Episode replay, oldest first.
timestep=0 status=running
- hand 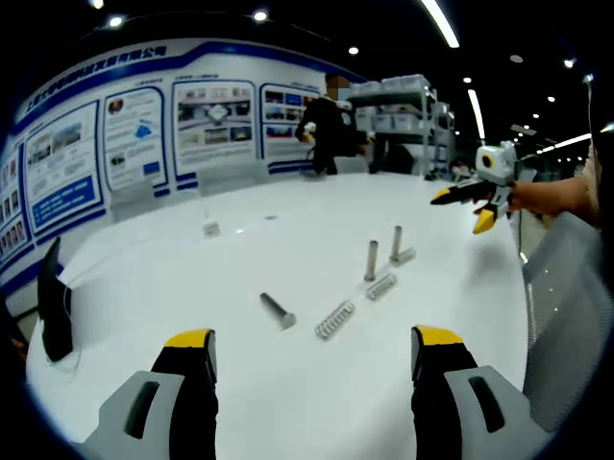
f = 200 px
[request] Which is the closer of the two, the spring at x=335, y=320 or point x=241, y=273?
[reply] The spring at x=335, y=320.
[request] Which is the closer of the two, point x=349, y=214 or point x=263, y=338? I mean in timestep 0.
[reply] Point x=263, y=338.
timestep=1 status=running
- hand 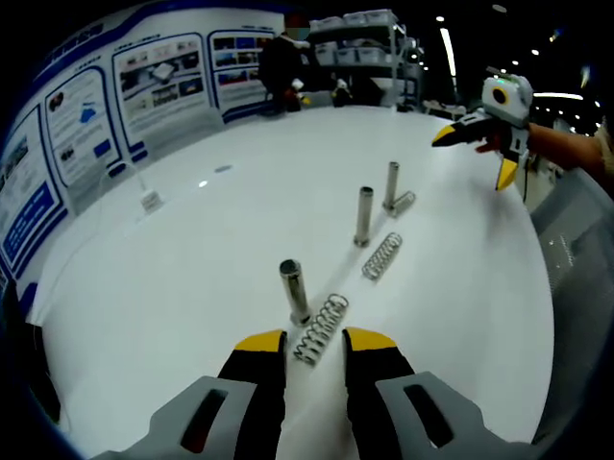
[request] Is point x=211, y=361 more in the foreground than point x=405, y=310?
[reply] Yes.
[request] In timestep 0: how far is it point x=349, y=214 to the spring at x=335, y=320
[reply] Approximately 38.5 cm.
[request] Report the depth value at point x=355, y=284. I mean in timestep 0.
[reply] Approximately 26.4 cm.
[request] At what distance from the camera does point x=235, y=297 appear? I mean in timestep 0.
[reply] Approximately 24.6 cm.
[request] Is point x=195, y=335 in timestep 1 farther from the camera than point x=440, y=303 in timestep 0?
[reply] No.
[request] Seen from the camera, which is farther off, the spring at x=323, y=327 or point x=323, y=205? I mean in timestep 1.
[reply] Point x=323, y=205.
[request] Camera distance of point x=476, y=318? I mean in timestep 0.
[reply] Approximately 16.7 cm.
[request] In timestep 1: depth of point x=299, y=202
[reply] Approximately 26.1 cm.
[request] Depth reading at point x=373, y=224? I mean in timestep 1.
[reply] Approximately 21.5 cm.
